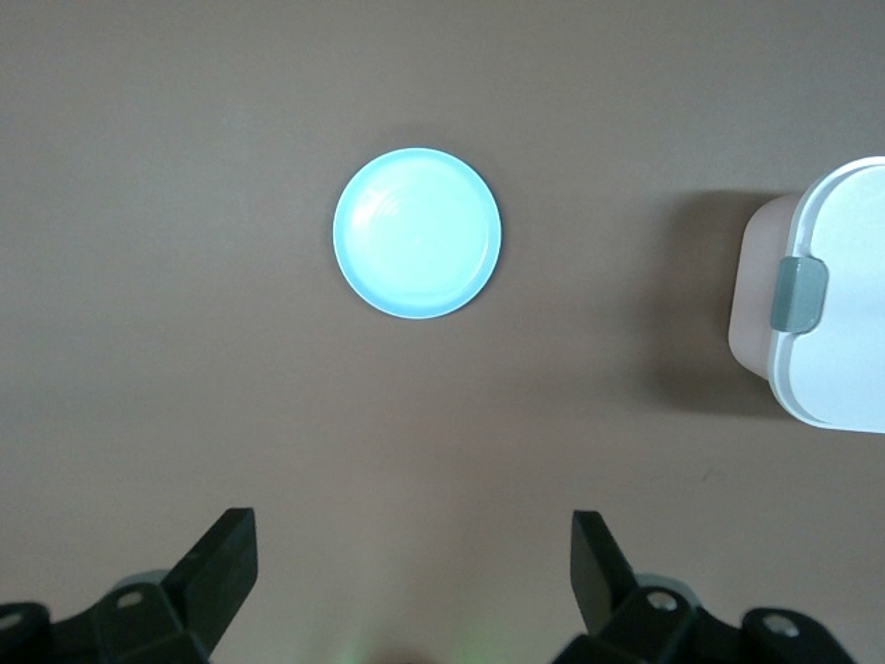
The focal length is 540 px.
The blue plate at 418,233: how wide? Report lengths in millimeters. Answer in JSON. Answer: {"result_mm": 187}
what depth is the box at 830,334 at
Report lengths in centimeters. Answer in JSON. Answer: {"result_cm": 46.4}
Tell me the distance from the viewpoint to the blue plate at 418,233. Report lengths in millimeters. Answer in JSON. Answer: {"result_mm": 602}
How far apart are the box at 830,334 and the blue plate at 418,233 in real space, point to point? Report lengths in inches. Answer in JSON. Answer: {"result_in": 16.1}
